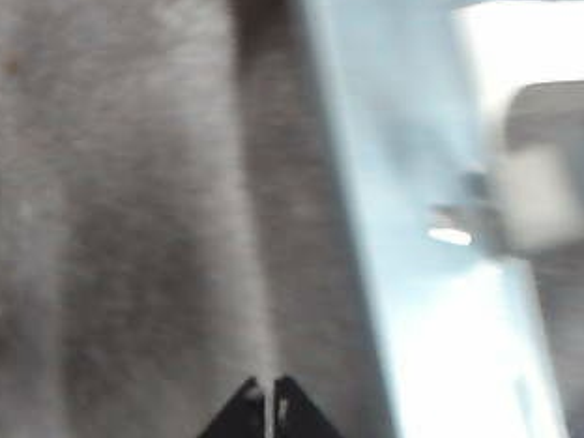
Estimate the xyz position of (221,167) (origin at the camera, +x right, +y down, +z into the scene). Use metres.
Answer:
(-0.014, -0.010, 0.165)

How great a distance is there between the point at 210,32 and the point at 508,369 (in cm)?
8.6

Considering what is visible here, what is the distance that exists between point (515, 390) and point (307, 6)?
70mm

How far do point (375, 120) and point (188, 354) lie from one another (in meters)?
0.056

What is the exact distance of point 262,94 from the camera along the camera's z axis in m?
0.172

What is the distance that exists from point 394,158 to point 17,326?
2.68 inches

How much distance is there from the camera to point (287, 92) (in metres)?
0.175

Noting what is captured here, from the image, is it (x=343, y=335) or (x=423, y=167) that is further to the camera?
(x=343, y=335)

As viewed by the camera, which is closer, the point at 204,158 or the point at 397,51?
the point at 397,51

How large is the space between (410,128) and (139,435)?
0.070 m

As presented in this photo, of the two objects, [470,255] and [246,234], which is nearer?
[470,255]

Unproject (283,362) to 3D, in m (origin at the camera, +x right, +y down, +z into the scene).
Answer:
(-0.002, 0.028, 0.164)

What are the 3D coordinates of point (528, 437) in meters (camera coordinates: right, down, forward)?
(0.038, 0.035, 0.138)

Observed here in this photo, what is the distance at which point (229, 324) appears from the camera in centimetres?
16.0

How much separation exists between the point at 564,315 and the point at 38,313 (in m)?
0.122

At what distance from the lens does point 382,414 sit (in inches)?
5.12

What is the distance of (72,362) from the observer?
0.145m

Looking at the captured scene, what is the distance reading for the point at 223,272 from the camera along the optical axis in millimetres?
161

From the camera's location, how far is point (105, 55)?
15.7 centimetres

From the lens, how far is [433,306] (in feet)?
0.436

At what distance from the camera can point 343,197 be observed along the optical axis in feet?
0.436
